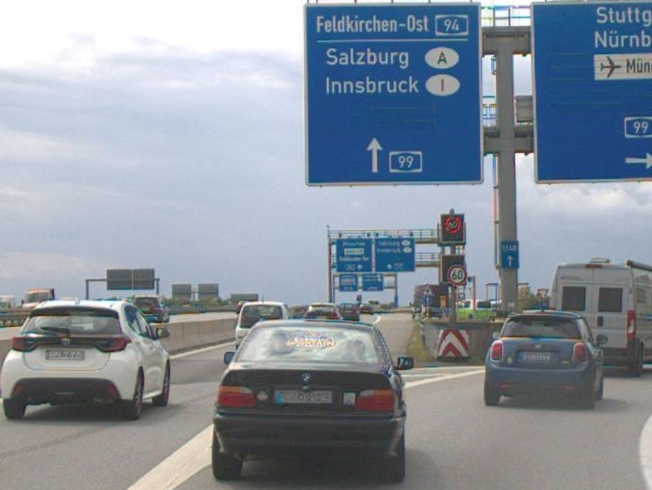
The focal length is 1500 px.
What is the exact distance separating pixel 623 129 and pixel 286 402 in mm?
38545

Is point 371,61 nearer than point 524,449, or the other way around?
point 524,449

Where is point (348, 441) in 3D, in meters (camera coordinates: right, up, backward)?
(0.18, -1.49, -11.94)

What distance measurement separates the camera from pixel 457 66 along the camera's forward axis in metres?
48.8

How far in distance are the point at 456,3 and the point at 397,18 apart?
3.13 meters

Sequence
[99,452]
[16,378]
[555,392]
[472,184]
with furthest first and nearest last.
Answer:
[472,184]
[555,392]
[16,378]
[99,452]

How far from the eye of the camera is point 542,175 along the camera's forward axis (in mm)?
48629

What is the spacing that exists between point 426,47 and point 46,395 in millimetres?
32385

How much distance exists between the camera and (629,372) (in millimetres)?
33439

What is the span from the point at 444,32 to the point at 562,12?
3891 mm

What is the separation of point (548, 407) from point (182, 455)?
9106mm

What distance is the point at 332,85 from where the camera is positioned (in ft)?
160

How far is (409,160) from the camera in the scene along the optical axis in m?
48.7

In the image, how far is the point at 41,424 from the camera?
1884cm

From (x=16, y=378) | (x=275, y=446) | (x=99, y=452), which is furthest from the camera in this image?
(x=16, y=378)

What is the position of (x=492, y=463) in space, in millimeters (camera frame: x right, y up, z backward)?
(1631, -2038, -14601)

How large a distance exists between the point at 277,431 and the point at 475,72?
3775 cm

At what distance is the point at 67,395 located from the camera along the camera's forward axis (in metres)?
18.1

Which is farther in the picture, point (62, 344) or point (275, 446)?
point (62, 344)

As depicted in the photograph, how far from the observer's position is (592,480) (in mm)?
13228

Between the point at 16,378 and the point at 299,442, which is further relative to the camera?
the point at 16,378

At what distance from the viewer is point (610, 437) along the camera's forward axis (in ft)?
58.4

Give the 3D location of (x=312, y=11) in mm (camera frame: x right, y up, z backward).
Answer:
(-440, 7196, -49011)
